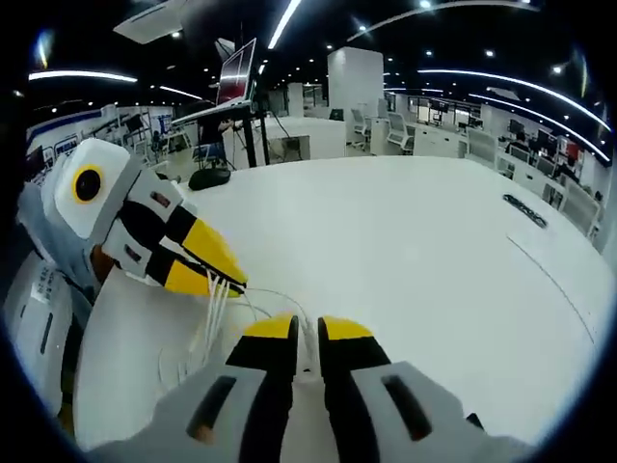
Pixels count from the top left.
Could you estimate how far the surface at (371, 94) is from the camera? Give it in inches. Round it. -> 145in.
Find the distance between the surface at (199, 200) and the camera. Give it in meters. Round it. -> 0.35m.
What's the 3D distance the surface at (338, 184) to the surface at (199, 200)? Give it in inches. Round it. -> 11in.
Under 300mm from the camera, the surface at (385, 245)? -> Yes.
